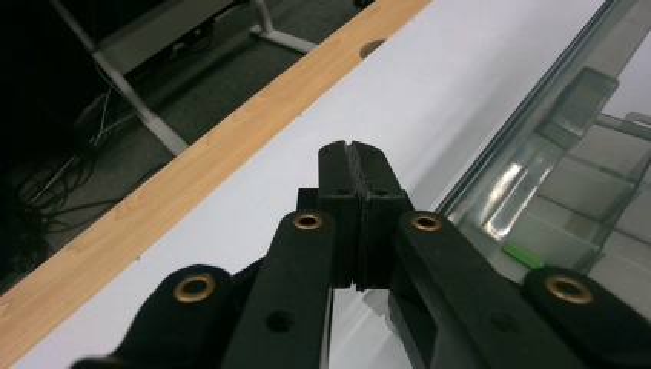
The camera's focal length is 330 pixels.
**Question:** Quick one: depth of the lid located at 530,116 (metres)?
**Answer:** 0.126 m.

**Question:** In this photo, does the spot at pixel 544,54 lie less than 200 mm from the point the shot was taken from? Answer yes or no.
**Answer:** No.

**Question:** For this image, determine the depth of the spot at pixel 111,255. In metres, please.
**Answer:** 0.315 m.

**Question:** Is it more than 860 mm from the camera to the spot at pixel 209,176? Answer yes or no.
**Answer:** No.

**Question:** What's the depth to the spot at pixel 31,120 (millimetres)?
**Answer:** 1252 mm.

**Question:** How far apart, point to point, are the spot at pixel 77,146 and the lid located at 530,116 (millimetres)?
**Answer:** 1727 mm.

